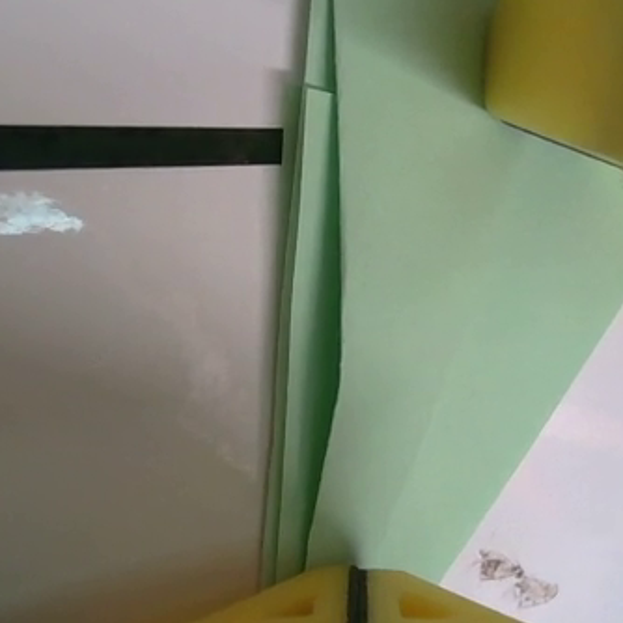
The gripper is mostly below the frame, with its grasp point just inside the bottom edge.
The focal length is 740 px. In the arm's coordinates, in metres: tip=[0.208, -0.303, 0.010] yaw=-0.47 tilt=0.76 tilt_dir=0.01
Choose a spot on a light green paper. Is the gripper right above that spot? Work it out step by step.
Light green paper: pixel (497, 247)
Spot straight below the gripper: (339, 593)
Gap right in the image ~ 0.028 m
Gap up in the image ~ 0.044 m
Image right, in the arm's axes = (cos(yaw), sin(yaw)) = (cos(-0.47), sin(-0.47)) = (0.892, -0.453)
Image up, in the arm's axes = (-sin(yaw), cos(yaw)) = (0.453, 0.892)
Move = gap right * image right + gap up * image up = 0.028 * (0.892, -0.453) + 0.044 * (0.453, 0.892) = (0.045, 0.027) m
New position = tip + move = (0.208, -0.303) + (0.045, 0.027) = (0.253, -0.276) m
Distance to move = sqrt(0.045**2 + 0.027**2) = 0.052 m
Lined up (within 0.02 m)? 0.052 >= 0.02, so no
